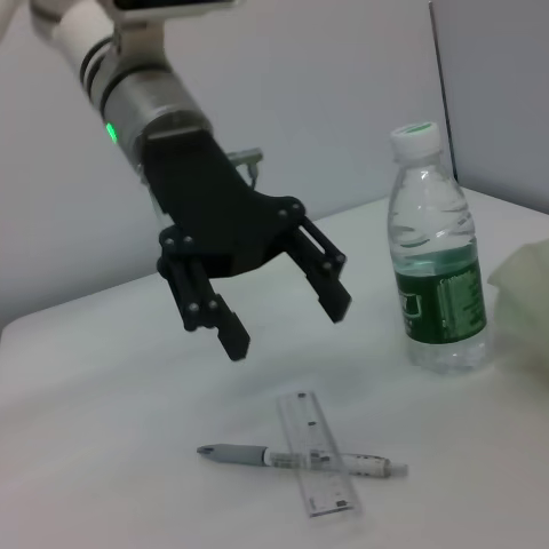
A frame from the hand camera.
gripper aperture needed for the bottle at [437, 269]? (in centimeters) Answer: 6.0 cm
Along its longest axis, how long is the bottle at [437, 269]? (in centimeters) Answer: 18.0 cm
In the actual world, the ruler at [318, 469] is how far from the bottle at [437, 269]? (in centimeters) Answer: 15.7 cm
